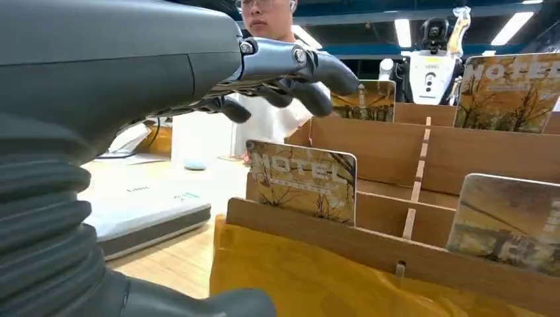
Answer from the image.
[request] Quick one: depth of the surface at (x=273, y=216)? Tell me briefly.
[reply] It's about 125 mm away.
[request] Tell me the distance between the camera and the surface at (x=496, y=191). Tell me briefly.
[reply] 84 mm.
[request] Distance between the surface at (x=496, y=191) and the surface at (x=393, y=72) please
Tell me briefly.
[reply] ~1771 mm
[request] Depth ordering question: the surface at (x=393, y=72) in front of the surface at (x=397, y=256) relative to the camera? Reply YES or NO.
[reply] NO
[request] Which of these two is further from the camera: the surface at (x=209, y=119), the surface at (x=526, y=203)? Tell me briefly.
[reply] It's the surface at (x=209, y=119).
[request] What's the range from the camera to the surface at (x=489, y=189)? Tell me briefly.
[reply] The surface at (x=489, y=189) sits about 85 mm away.
